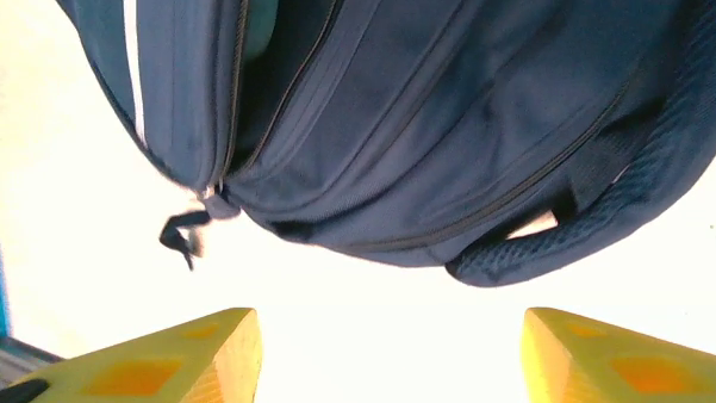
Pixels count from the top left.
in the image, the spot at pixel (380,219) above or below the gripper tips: Above.
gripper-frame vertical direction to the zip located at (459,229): Down.
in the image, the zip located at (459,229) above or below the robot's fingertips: Above.
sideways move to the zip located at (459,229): Right 2.7 centimeters.
